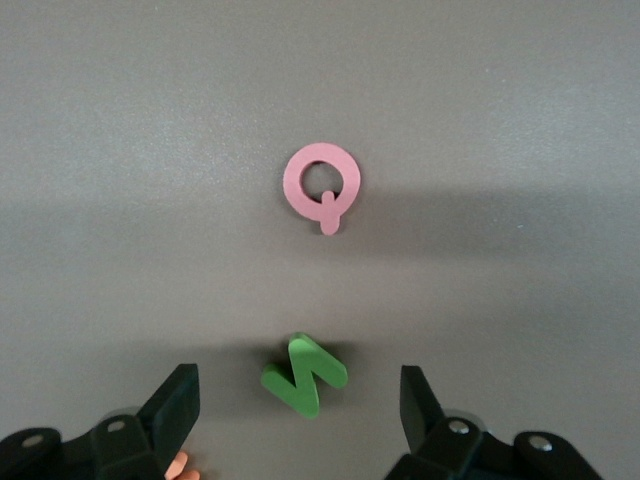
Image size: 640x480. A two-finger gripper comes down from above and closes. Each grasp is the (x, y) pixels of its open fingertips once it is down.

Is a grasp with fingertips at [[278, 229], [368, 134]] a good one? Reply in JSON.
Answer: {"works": true}

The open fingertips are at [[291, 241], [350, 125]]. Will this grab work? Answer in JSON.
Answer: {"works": true}

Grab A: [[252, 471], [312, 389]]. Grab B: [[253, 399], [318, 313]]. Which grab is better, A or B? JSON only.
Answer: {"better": "B", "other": "finger_hits_object"}

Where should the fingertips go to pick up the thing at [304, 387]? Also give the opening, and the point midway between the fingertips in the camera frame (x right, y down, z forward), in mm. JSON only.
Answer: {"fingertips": [[254, 416], [355, 323]], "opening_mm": 68, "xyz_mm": [-9, 60, 184]}

